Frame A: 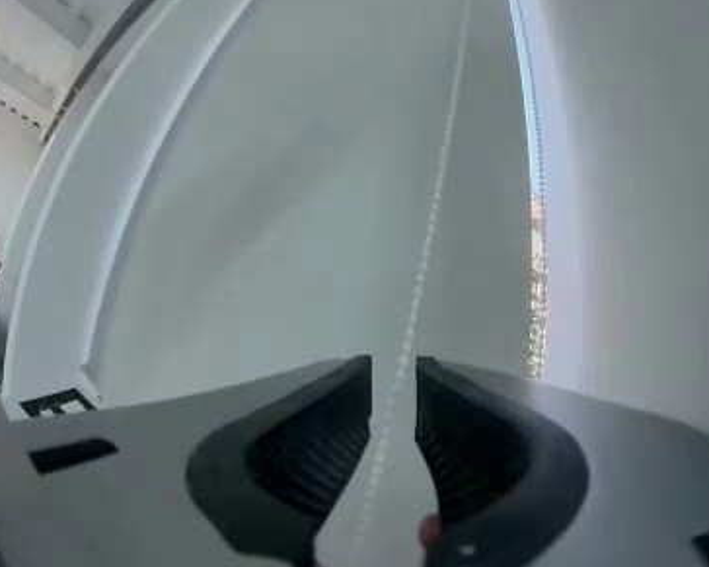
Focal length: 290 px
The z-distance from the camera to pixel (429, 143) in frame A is 252 mm.
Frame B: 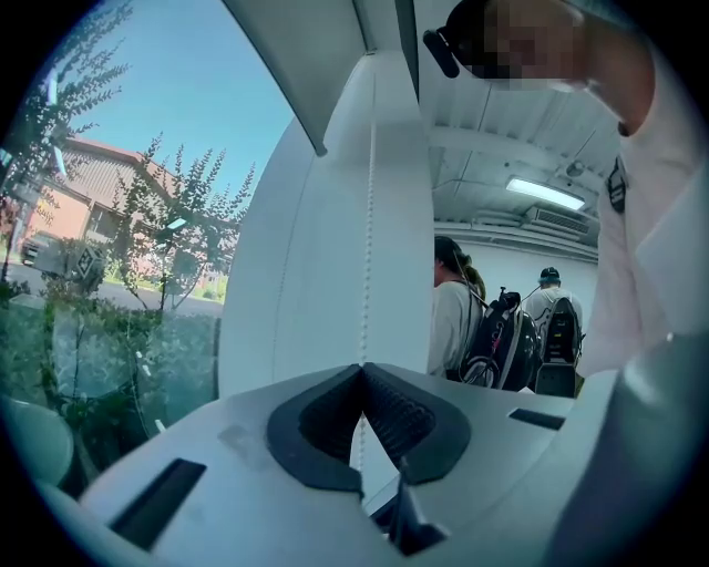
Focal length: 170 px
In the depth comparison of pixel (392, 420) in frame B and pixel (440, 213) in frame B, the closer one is pixel (392, 420) in frame B.
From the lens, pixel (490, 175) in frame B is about 1427 mm away.
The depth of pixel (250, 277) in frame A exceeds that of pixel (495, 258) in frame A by 118 mm.
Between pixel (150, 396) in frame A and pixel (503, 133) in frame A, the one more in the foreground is pixel (503, 133) in frame A.
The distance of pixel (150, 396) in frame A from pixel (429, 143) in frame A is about 477 mm.
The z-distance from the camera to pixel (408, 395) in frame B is 64 mm.
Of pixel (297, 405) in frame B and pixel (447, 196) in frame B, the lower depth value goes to pixel (297, 405) in frame B.
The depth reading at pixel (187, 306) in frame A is 373 mm.
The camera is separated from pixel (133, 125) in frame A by 529 mm.
